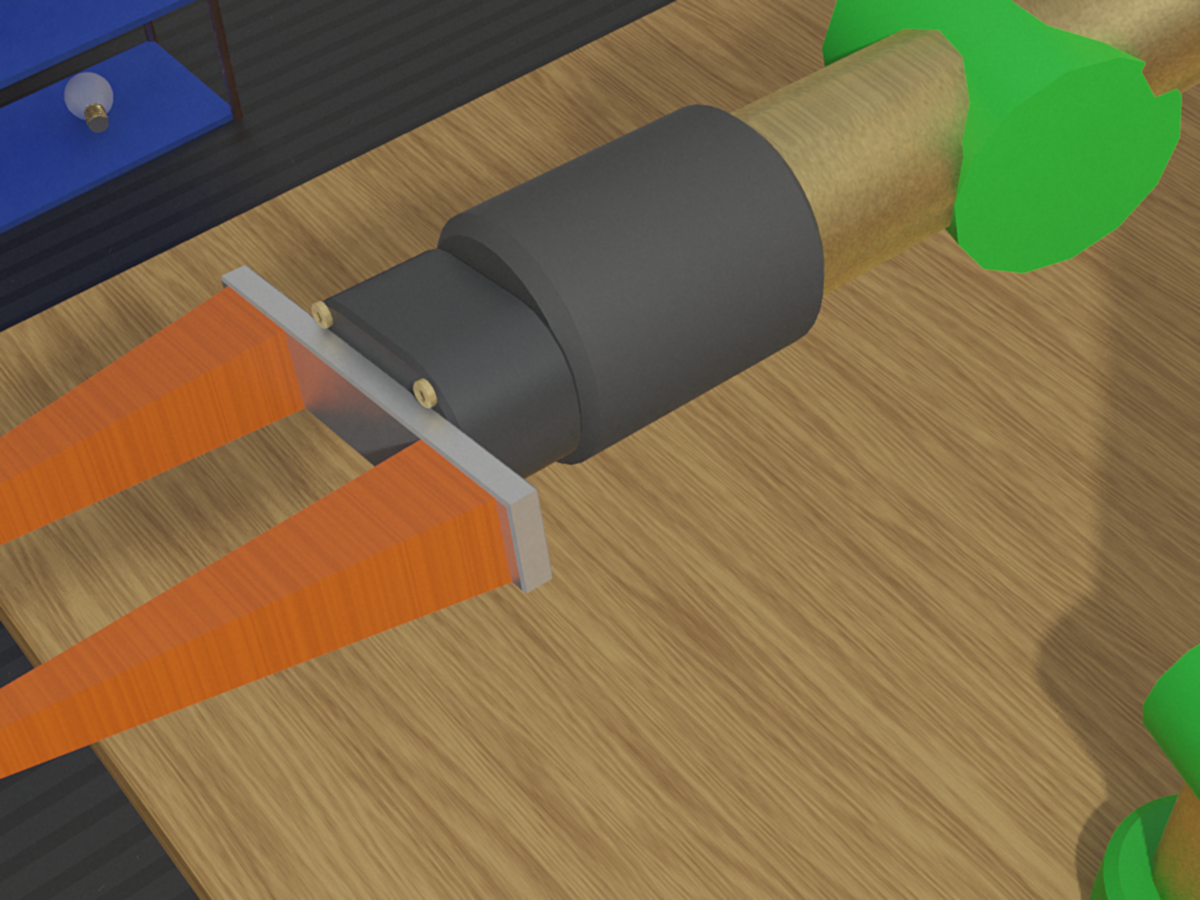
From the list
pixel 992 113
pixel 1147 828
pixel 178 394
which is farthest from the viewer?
pixel 1147 828

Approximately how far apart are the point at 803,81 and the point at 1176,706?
249 millimetres

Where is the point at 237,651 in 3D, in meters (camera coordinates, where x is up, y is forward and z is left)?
(-0.030, 0.273, 0.055)

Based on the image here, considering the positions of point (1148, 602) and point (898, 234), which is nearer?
point (898, 234)

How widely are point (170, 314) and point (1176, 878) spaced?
488 millimetres

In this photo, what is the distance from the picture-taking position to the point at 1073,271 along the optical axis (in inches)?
32.14

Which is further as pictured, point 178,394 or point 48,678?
point 178,394

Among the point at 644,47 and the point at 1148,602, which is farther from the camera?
the point at 644,47

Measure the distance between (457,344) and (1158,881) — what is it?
14.45 inches

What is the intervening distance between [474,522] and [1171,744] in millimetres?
310

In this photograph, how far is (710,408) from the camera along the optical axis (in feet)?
2.511

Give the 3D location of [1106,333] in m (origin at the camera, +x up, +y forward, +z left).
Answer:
(0.051, 0.790, -0.221)

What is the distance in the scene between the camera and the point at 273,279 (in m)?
0.825

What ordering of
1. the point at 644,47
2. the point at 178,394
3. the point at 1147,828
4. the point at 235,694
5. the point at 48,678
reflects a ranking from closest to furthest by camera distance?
the point at 48,678 < the point at 178,394 < the point at 1147,828 < the point at 235,694 < the point at 644,47

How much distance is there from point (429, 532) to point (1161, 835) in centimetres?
38.8

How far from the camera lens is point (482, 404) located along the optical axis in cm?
30.1

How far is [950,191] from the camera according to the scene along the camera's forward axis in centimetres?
35.7

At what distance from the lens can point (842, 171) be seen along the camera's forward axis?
13.42 inches

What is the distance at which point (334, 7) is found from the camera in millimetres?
2390

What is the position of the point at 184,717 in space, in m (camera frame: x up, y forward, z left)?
(-0.098, 0.667, 0.153)

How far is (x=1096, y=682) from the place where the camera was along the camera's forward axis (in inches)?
26.31

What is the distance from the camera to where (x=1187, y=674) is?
0.515 m

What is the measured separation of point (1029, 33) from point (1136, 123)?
30 millimetres
